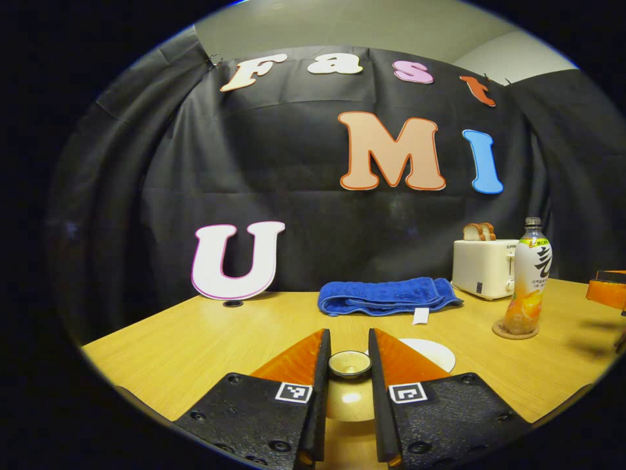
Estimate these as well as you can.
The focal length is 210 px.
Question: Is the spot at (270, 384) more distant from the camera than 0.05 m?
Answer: yep

